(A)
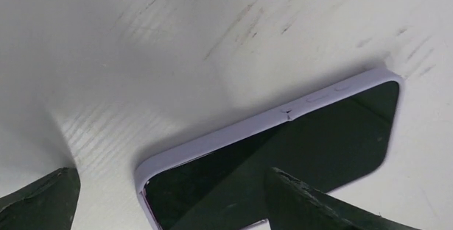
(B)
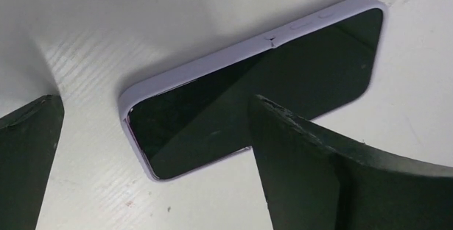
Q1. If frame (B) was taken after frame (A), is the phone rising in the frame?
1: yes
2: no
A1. 1

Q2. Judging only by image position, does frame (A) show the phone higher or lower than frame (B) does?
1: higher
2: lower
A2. 2

